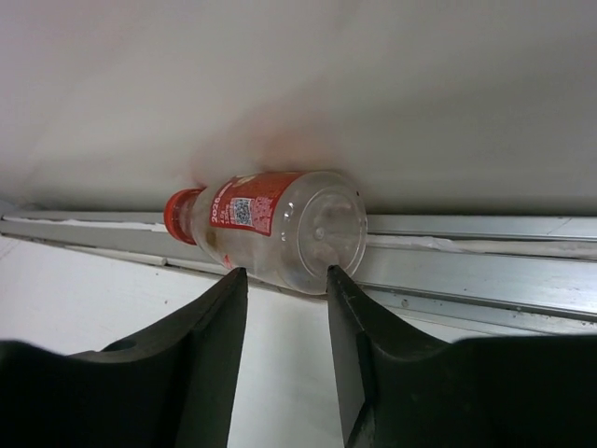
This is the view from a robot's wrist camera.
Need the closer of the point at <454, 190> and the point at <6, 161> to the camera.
point at <454, 190>
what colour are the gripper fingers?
black
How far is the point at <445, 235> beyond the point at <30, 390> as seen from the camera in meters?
0.140
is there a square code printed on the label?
yes, there is
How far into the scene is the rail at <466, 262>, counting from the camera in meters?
0.160
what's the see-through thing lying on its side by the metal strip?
it's a clear plastic bottle.
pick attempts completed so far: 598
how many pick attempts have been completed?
598 pick attempts
